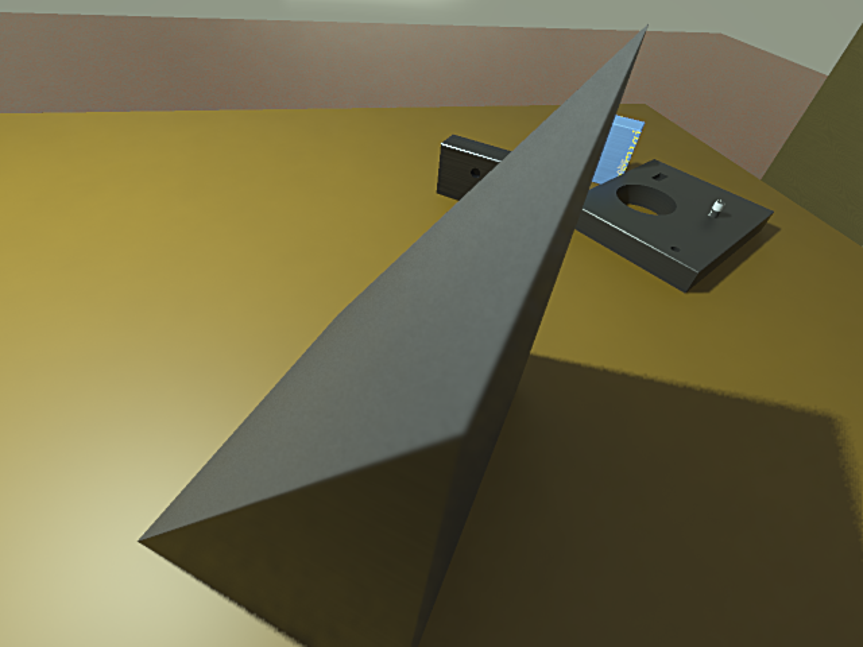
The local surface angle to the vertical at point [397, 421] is 34°.
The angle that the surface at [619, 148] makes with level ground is 90°.
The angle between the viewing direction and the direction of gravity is 45°.
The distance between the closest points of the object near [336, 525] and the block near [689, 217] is 6.5 in.
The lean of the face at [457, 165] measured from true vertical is 0°.
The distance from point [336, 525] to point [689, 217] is 15.9 in.
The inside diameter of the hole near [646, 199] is 2.0 in.
